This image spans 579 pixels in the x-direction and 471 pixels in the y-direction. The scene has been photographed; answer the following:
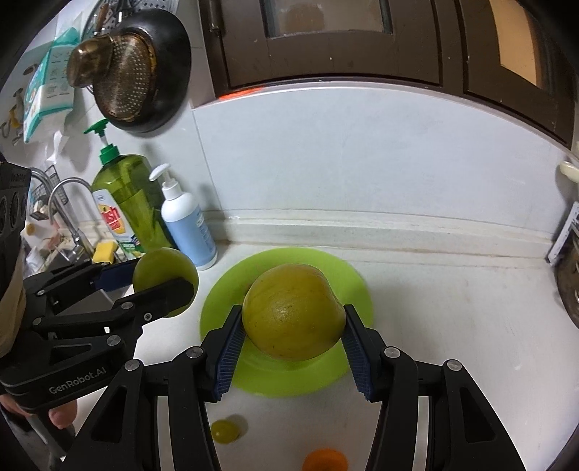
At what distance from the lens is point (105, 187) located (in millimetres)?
227

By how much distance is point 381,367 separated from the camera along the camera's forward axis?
0.228ft

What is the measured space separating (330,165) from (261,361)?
0.884 ft

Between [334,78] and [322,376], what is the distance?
1.277ft

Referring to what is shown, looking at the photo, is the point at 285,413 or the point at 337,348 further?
the point at 337,348

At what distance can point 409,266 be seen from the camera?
0.32m

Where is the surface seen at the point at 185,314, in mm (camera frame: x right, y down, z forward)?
(-163, 99, 301)

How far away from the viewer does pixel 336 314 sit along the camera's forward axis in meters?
0.09

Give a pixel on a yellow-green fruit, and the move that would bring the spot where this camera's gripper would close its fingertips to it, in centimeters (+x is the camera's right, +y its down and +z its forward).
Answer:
(293, 312), offset (-0.1, -1.0, -3.9)

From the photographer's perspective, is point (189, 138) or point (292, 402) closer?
point (292, 402)

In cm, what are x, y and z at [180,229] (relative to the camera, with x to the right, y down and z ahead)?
(-16.7, -2.8, 30.1)

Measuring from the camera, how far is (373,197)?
0.31m

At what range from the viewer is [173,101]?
0.24 metres

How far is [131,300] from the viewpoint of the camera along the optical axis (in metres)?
0.10

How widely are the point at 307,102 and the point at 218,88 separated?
17.5cm

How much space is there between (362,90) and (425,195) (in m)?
0.18

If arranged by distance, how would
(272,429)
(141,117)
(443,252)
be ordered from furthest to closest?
(443,252) → (141,117) → (272,429)

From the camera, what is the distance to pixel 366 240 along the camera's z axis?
349 mm
